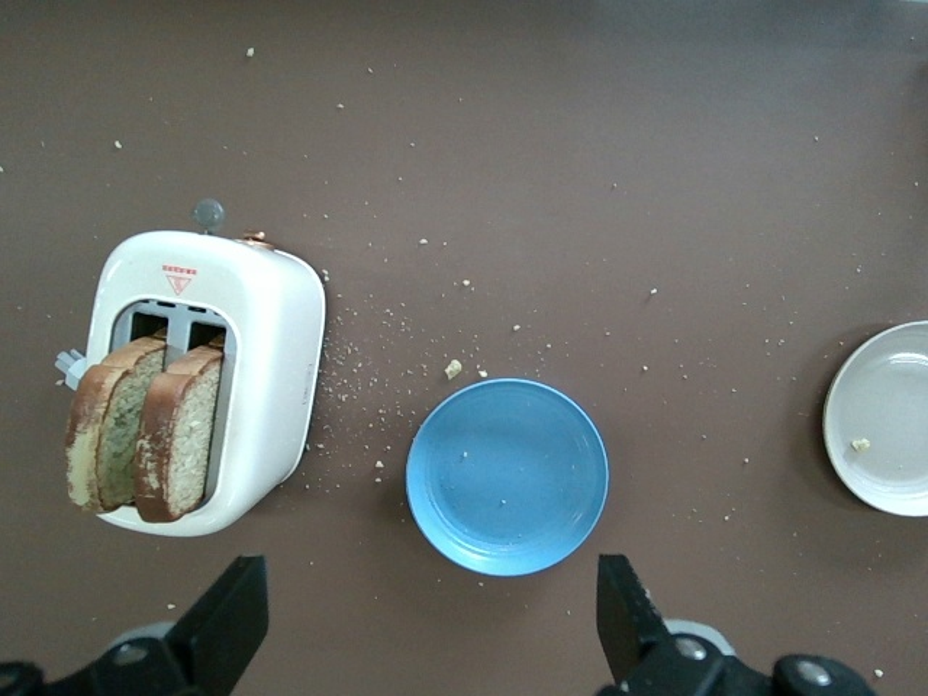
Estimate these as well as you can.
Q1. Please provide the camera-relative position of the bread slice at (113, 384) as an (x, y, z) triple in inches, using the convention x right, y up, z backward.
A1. (-8.5, -0.7, -13.3)

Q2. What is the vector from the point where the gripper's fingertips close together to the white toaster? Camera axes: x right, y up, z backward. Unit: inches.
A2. (-7.3, 4.4, -8.8)

